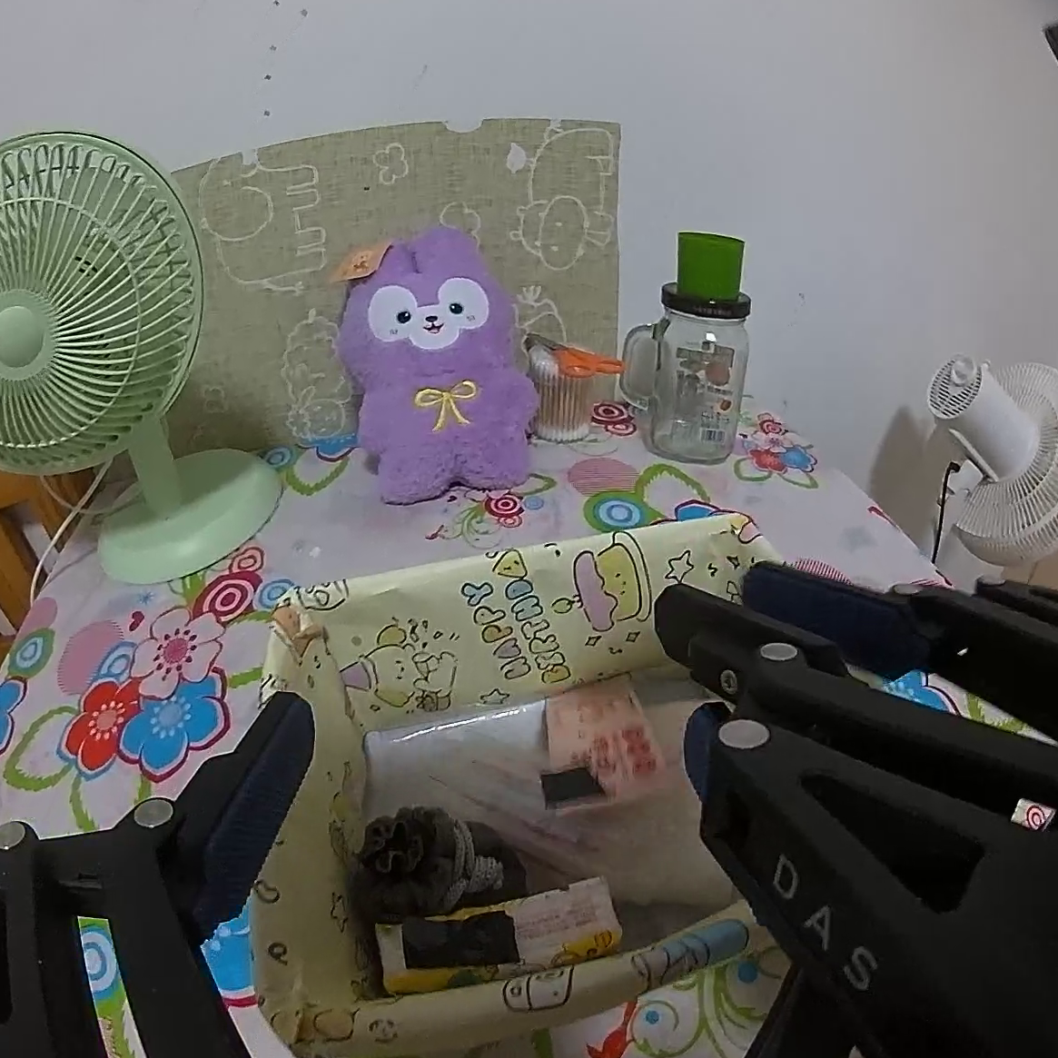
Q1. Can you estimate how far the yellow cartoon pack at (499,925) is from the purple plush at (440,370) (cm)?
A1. 34.8 cm

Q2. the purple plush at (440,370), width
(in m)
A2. 0.136 m

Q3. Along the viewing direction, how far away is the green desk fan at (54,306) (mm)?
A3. 202 mm

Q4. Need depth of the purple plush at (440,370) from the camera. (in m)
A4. 0.386 m

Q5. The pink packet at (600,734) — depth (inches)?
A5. 8.2 in

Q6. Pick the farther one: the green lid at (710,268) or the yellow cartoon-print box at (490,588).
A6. The green lid

